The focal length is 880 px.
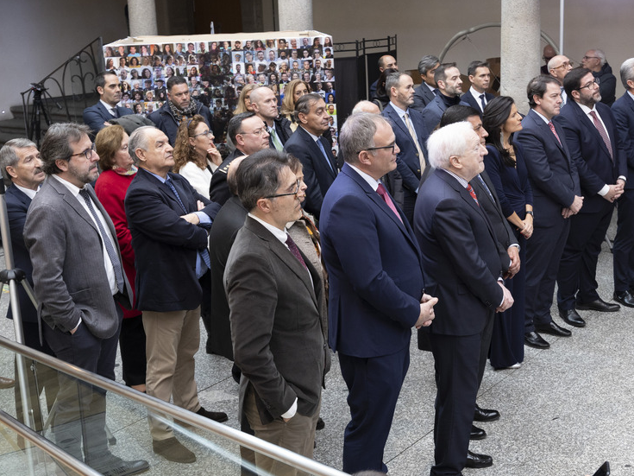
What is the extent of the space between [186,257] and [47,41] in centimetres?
1198

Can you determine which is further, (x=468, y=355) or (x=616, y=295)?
(x=616, y=295)

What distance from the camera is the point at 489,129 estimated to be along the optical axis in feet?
17.5

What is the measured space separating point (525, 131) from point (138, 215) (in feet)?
8.94

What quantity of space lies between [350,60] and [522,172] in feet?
24.5

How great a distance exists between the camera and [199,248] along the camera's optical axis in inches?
174

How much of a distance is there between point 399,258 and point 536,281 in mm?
2359

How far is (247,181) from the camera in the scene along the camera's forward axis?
3.15 m

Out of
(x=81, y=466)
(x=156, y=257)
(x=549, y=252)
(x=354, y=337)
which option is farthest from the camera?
(x=549, y=252)

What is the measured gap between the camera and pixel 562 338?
19.2 ft

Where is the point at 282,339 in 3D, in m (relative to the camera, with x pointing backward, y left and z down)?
(-3.19, 0.12, 0.37)

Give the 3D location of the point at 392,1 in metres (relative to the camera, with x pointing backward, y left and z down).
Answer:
(-13.60, -1.18, -3.66)

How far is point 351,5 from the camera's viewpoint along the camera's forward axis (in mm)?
14202

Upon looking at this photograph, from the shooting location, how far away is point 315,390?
129 inches

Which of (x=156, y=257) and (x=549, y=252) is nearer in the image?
(x=156, y=257)

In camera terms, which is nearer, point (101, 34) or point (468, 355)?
point (468, 355)

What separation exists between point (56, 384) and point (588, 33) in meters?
9.58

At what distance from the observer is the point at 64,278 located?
386 centimetres

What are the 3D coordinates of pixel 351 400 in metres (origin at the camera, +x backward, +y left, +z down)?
(-3.72, -0.15, 0.69)

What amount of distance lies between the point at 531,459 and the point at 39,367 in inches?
92.3

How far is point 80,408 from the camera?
3.38 m

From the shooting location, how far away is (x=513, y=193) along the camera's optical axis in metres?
5.41

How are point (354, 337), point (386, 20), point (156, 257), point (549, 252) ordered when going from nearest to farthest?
point (354, 337), point (156, 257), point (549, 252), point (386, 20)
